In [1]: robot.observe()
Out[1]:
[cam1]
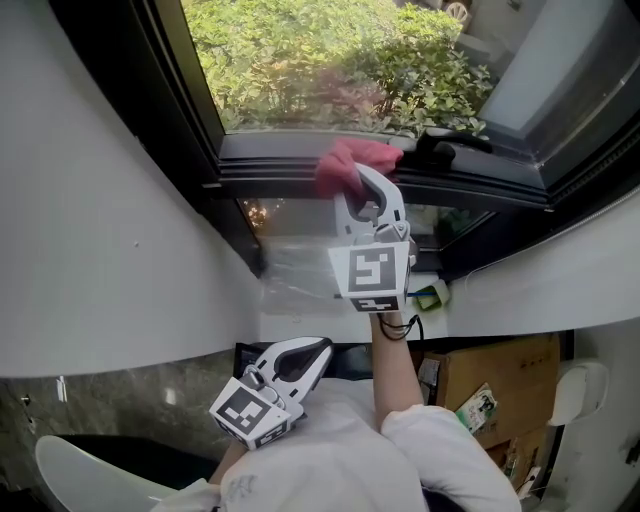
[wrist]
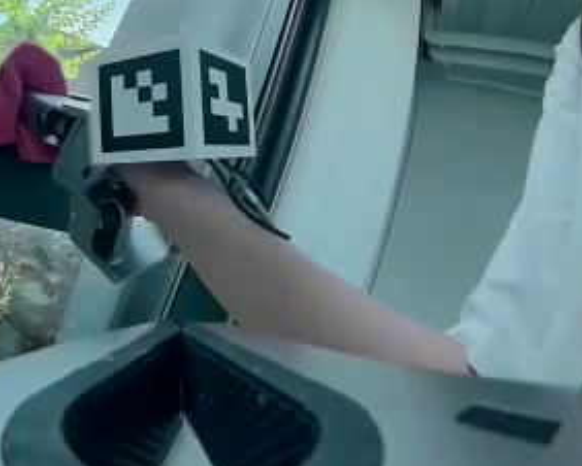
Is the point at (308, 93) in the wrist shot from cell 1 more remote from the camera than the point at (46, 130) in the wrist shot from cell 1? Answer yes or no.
Yes

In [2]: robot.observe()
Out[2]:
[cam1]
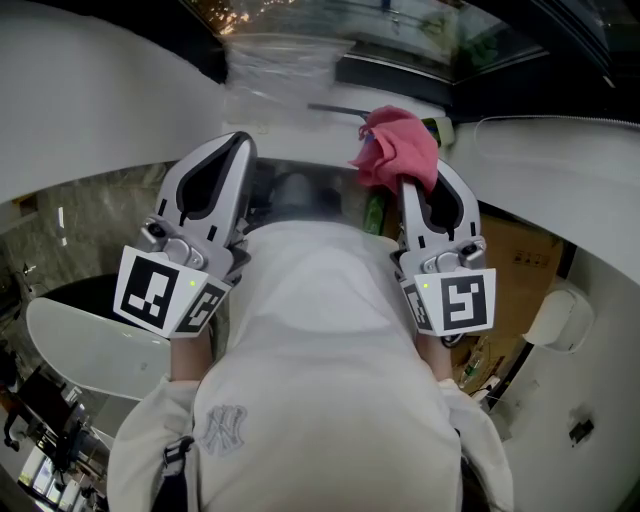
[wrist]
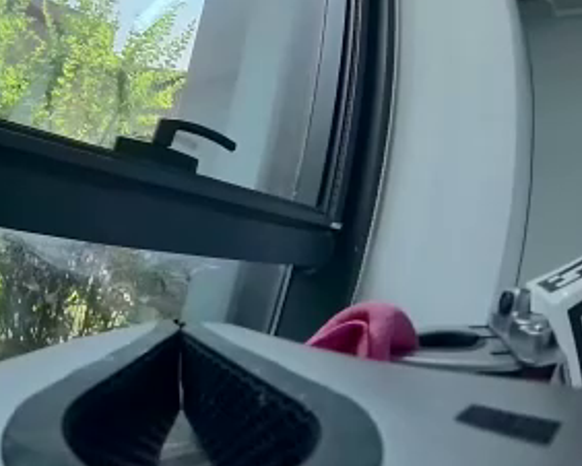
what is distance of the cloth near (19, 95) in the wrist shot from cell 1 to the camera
156 millimetres from the camera.

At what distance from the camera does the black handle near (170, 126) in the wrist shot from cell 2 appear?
About 349 millimetres from the camera.

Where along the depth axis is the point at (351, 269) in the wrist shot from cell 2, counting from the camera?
Roughly 597 millimetres.

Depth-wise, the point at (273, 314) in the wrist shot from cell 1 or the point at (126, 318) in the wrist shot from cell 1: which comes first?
Looks like the point at (273, 314) in the wrist shot from cell 1.

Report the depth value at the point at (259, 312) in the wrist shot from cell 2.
About 707 millimetres.

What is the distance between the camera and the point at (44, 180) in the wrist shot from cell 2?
It's 224 millimetres away.

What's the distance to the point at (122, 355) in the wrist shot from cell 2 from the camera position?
Approximately 81 millimetres.

